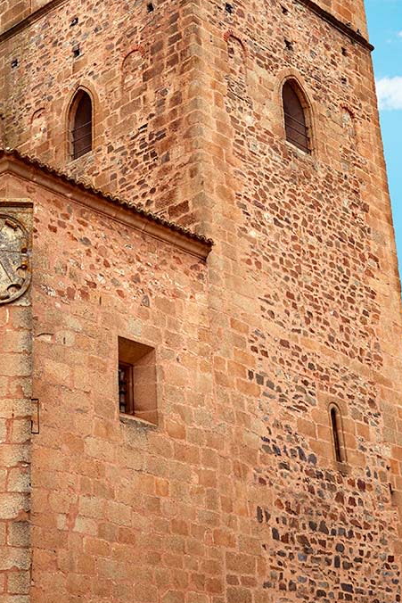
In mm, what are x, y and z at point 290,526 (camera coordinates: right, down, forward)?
(935, 2368, 12409)

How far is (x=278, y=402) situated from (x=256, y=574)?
2006 mm

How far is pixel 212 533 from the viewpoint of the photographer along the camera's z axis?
11.3 meters

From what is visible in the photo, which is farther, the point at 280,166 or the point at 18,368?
the point at 280,166

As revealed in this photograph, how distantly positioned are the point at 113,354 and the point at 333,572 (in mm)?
3839

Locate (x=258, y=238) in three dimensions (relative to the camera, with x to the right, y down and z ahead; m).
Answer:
(0.67, -0.74, 13.51)

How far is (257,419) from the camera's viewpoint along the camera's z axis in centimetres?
1244

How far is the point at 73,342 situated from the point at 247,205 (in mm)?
3851

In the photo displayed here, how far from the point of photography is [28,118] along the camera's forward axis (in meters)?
15.9

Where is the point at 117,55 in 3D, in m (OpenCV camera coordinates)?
(-1.09, -3.20, 14.71)

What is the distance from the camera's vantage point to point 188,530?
11044 millimetres

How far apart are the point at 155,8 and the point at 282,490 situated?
6192 millimetres

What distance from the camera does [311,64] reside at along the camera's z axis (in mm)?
15936

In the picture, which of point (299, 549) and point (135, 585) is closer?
point (135, 585)

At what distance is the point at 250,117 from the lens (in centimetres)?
1420

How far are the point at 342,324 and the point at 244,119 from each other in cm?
283

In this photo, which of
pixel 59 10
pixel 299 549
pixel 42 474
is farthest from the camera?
pixel 59 10

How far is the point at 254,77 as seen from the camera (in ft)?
47.8

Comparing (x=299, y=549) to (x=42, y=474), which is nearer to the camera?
(x=42, y=474)

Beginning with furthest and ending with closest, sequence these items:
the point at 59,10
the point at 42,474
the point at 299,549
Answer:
the point at 59,10 > the point at 299,549 > the point at 42,474

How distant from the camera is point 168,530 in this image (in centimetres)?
1082

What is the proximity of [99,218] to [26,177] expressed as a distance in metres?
1.01

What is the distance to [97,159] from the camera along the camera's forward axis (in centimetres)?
1450
